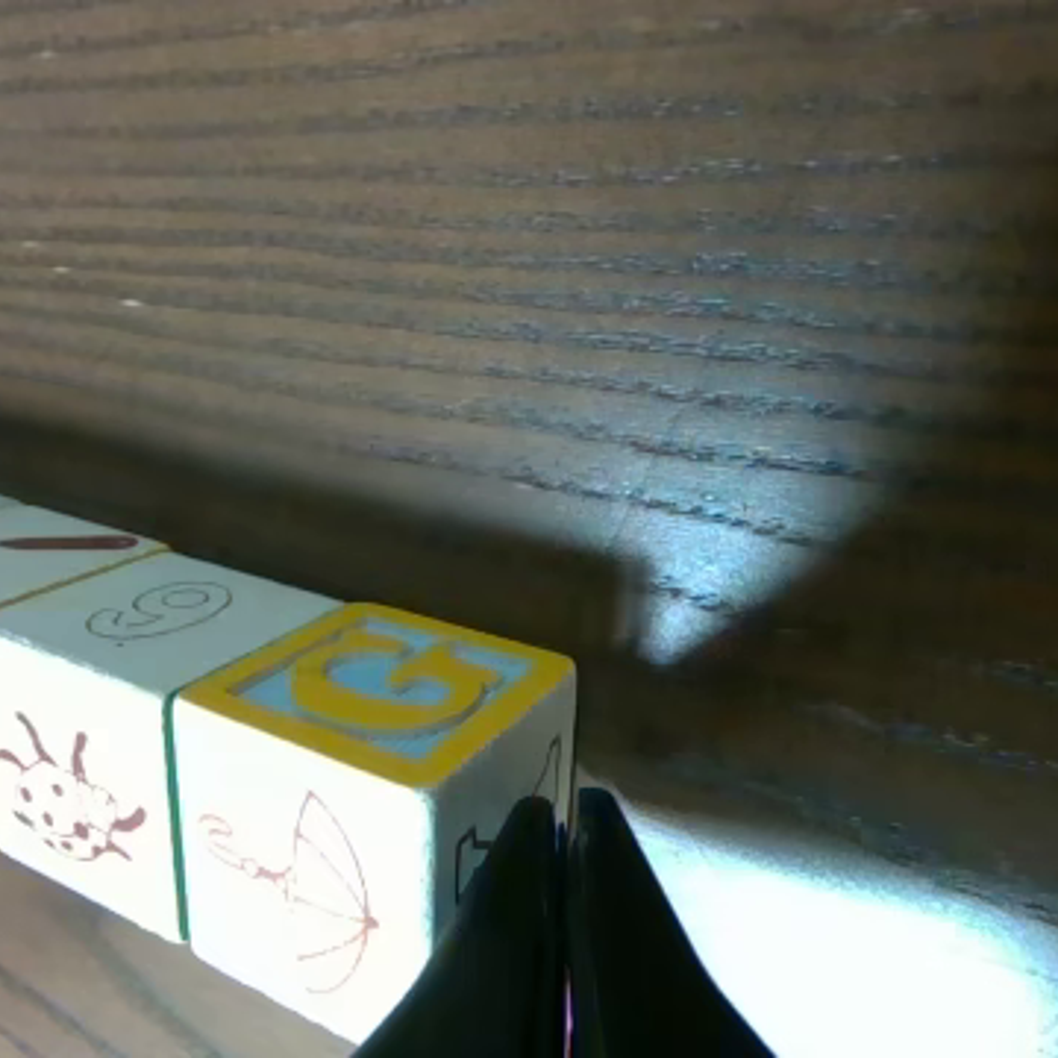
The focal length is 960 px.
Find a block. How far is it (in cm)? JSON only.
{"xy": [368, 739], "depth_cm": 8.3}
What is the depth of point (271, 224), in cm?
10.7
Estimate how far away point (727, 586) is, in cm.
9.3
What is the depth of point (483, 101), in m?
0.092
